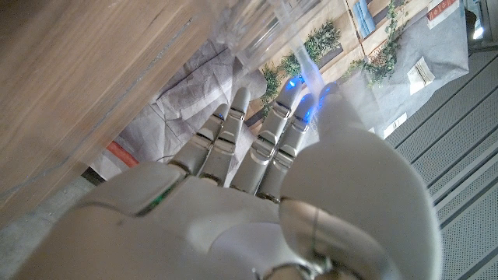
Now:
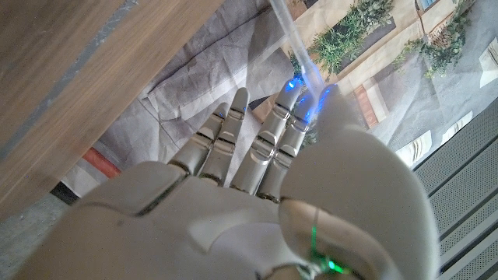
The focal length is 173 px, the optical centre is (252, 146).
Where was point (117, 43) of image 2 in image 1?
[146, 76]
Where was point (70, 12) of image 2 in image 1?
[131, 72]
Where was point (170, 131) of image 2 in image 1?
[173, 128]
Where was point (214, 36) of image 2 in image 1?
[206, 57]
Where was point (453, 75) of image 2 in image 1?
[388, 85]
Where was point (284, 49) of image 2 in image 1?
[259, 67]
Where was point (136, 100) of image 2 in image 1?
[147, 105]
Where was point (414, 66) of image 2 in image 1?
[358, 79]
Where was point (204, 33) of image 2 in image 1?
[198, 55]
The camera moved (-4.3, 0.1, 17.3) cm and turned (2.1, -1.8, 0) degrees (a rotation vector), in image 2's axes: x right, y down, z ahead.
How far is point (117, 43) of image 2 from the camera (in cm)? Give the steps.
In image 1: (146, 76)
Lens distortion: small, but non-square pixels can throw off triangulation
Estimated depth ≈ 25.2 cm
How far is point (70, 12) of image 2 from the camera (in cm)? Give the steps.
In image 1: (131, 72)
Lens distortion: small, but non-square pixels can throw off triangulation
Estimated depth ≈ 16.7 cm
